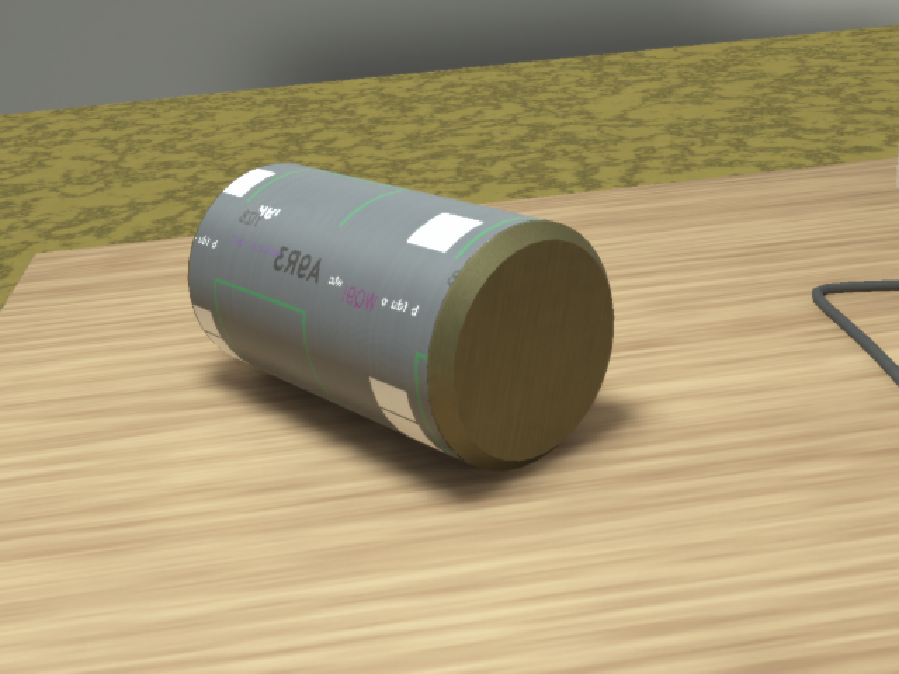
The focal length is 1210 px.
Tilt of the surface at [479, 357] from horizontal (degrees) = 90
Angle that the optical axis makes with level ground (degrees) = 22
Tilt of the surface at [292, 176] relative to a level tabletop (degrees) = 3
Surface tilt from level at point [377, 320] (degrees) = 67
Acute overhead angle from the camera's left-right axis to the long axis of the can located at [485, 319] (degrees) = 48
